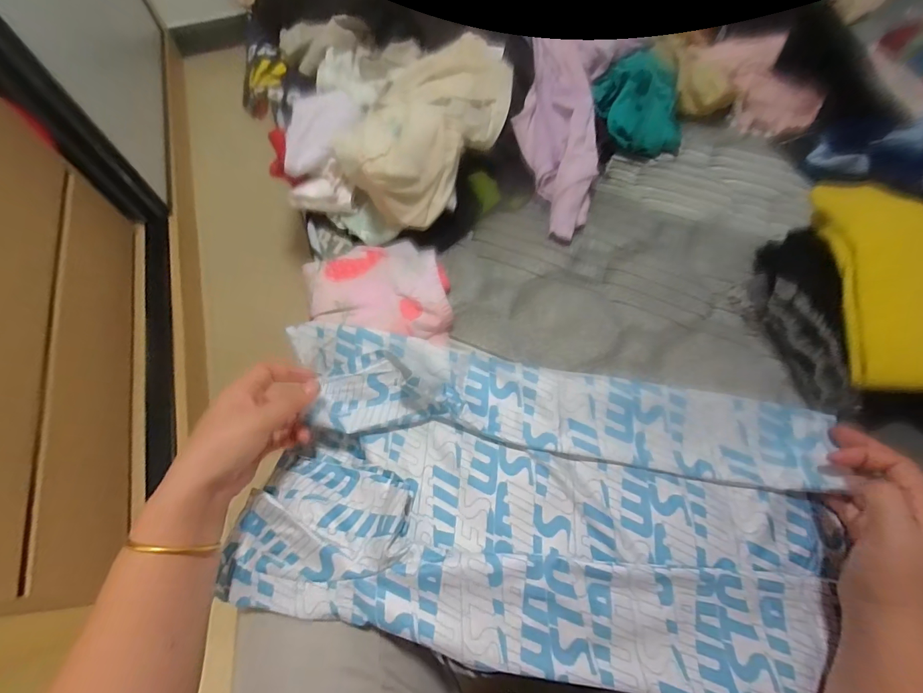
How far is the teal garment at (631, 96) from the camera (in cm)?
61.4
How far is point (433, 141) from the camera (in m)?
0.501
